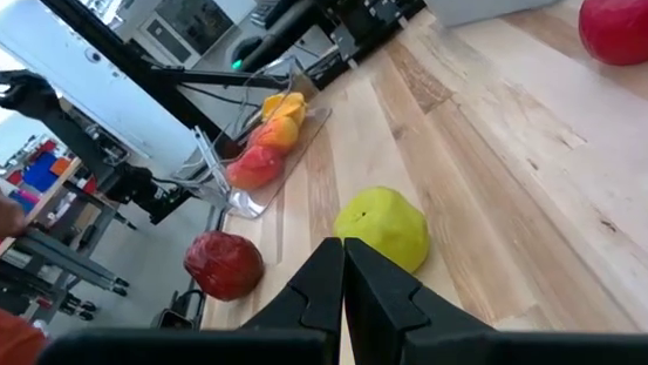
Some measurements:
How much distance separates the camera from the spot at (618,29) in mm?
Around 282mm.
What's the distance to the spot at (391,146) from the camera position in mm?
Close to 452mm.
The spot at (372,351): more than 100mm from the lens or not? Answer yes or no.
no
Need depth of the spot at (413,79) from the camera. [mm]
Approximately 523mm.
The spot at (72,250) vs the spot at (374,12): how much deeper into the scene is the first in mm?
2384mm farther.
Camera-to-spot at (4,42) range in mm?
About 3281mm from the camera.
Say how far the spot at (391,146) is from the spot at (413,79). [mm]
I'd say 127mm.
